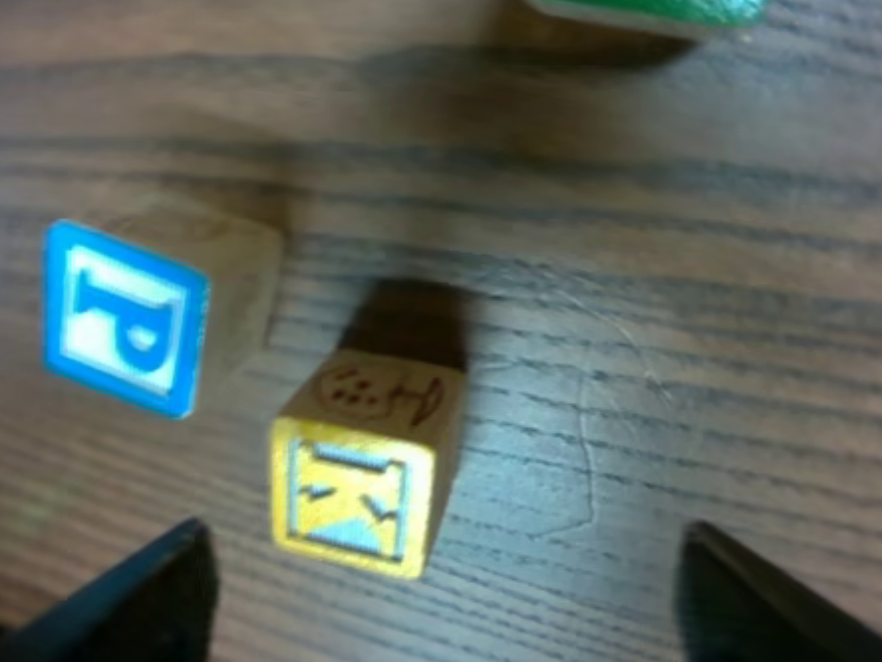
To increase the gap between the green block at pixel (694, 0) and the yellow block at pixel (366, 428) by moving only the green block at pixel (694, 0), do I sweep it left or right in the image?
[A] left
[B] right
B
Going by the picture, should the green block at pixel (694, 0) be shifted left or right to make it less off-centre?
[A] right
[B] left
B
